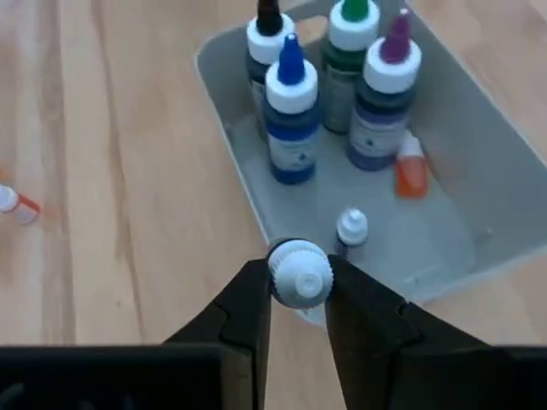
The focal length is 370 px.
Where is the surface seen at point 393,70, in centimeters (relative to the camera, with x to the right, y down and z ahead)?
(6.2, -7.0, 19.4)

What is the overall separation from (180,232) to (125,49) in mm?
210

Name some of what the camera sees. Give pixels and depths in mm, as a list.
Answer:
- small white-capped bottle [295,273]: 87 mm

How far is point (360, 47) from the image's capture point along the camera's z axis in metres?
0.214

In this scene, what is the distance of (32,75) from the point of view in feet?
1.169

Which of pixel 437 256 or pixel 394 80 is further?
pixel 437 256

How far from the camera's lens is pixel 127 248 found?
271mm

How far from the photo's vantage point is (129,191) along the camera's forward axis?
291mm

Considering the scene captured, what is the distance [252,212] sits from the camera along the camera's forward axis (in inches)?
10.81

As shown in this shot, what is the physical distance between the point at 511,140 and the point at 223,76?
174 millimetres

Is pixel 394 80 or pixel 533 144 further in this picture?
pixel 533 144

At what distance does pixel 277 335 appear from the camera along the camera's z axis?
23.7 cm

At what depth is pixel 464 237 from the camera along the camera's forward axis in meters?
0.252

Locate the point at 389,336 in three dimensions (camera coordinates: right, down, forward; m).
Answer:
(0.020, 0.022, 0.063)

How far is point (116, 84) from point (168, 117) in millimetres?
70

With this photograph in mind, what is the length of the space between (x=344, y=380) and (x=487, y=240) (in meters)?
0.195

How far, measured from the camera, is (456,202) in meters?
0.259

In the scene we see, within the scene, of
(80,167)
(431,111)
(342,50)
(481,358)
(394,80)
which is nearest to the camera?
(481,358)
